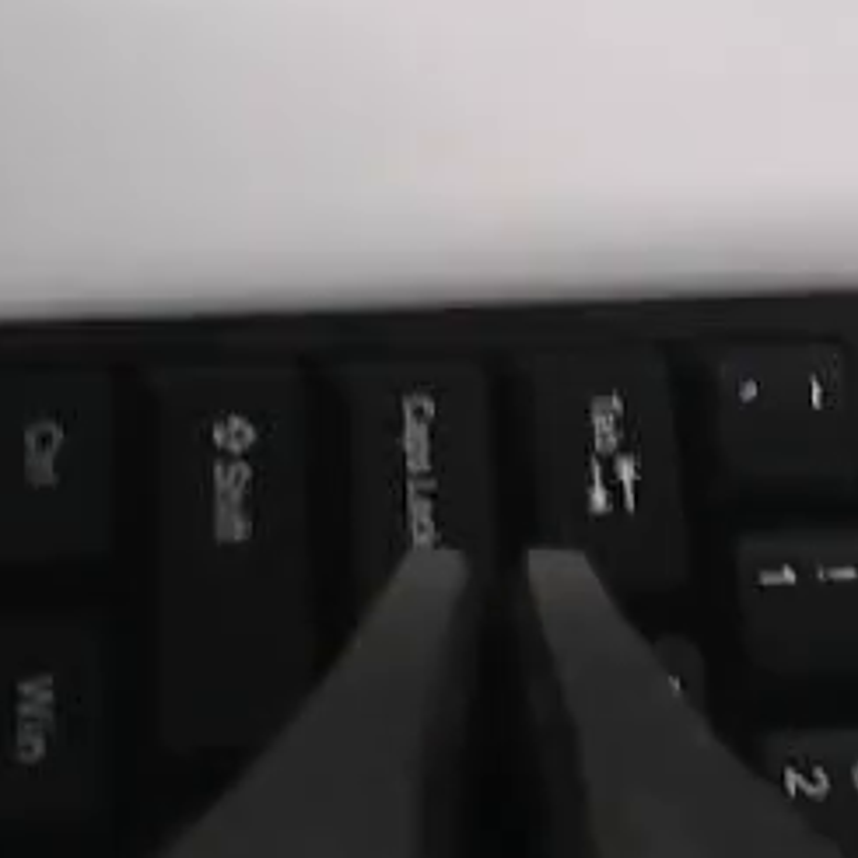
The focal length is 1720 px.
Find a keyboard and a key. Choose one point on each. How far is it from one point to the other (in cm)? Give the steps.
Keyboard: at (78, 555), depth ≈ 16.7 cm
Key: at (236, 618), depth ≈ 16.5 cm
Gap across the image ≈ 1.6 cm
Depth gap = 16.7 − 16.5 = 0.2 cm
Total distance = √(gap across the image² + depth gap²) = √(1.6² + 0.2²) = 1.6 cm
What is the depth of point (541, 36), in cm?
21.6
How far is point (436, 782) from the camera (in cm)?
8.5
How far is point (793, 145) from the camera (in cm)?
21.4
